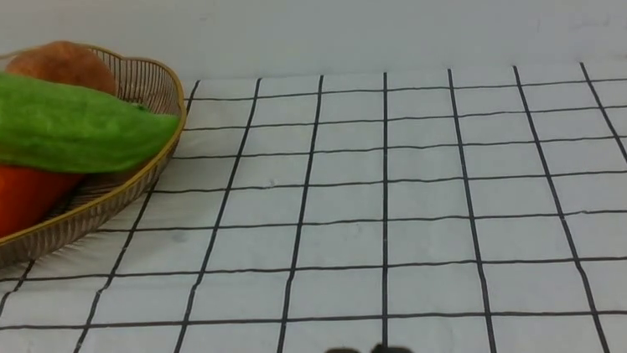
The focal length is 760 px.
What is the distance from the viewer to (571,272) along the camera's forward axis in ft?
1.249

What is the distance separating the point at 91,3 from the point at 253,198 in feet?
0.736

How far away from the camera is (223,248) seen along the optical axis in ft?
1.394

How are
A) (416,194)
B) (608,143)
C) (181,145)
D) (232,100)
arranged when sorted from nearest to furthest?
(416,194) → (608,143) → (181,145) → (232,100)

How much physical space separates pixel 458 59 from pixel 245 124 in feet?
0.575

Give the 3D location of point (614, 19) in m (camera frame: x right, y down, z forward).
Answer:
(0.223, -0.116, 0.561)

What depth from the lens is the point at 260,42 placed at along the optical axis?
0.593 meters

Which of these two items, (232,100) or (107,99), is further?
(232,100)

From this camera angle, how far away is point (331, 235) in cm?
42.5

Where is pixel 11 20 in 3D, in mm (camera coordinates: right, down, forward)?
(-229, -118, 595)

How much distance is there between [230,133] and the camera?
1.761 feet

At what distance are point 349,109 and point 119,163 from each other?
17.7 cm

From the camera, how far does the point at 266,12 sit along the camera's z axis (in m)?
0.577

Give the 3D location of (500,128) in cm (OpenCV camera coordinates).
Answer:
(12.6, -3.2, 51.1)

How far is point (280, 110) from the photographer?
56.0cm

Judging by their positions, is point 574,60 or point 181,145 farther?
point 574,60

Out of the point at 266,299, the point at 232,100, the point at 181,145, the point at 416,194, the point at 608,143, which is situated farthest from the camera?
the point at 232,100

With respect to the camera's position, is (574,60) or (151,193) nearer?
(151,193)

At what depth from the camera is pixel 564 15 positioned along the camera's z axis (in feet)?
1.844

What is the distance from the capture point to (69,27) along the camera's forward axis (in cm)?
59.5

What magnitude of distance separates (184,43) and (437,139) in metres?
0.218

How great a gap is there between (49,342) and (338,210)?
0.171m

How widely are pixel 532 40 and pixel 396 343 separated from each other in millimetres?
317
